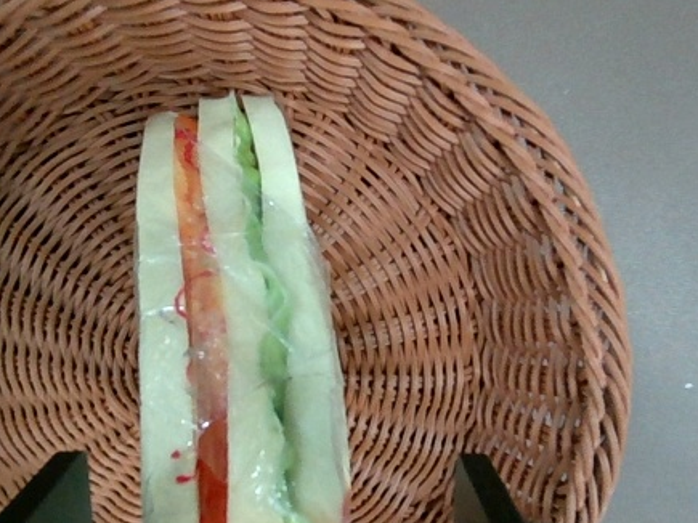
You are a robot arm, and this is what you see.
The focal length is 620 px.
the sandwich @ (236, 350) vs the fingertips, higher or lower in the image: higher
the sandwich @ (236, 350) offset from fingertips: left 0.4 inches; up 1.3 inches; back 0.2 inches
